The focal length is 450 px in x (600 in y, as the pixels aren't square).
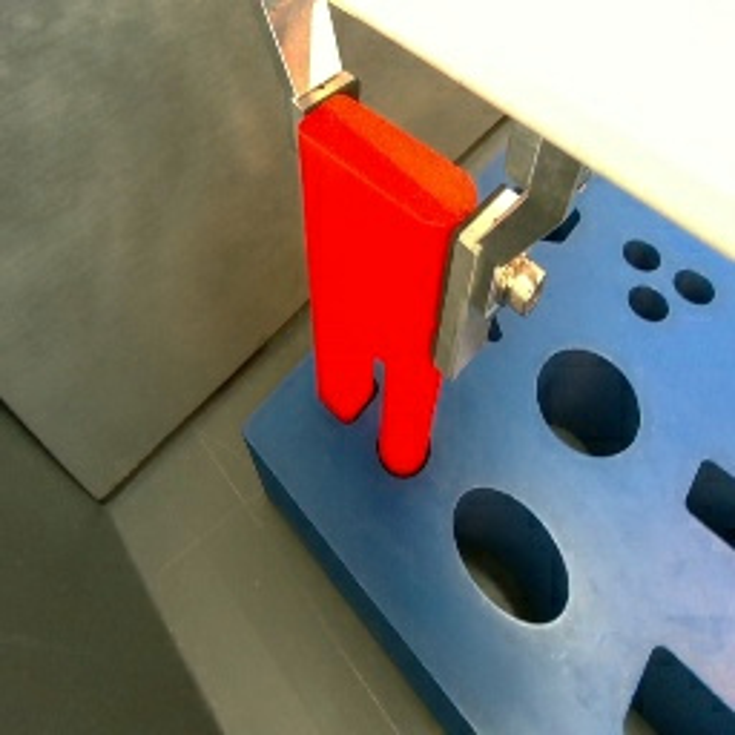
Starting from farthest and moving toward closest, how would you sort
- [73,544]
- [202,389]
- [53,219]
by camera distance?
[202,389] → [53,219] → [73,544]

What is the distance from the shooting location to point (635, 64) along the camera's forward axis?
0.062 metres

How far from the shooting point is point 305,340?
11.31 inches

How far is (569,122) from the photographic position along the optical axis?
6.9cm

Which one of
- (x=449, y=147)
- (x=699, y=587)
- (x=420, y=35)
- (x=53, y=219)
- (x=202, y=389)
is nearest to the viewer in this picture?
(x=420, y=35)

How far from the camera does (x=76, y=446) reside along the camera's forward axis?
0.231m

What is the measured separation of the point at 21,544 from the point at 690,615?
24.3 cm

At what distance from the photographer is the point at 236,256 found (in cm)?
27.0

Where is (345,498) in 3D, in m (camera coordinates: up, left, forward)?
(-0.039, 0.005, 0.182)

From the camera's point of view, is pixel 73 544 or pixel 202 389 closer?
pixel 73 544

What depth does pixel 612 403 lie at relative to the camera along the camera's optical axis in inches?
8.29

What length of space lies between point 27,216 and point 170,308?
7.3 cm

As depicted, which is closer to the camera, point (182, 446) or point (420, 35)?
point (420, 35)

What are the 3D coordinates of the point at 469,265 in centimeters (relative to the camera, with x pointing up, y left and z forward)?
(1.9, -2.7, 10.9)

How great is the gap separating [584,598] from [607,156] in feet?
0.433

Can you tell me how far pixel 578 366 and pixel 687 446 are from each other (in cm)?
5.0

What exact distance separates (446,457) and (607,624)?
0.233ft

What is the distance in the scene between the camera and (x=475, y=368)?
20.8cm

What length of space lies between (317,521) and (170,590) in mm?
94

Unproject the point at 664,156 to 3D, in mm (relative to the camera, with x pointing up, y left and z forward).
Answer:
(22, -42, 61)

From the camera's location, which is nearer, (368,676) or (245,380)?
(368,676)

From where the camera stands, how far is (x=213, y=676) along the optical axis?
20.1cm

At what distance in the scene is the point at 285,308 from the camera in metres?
0.287
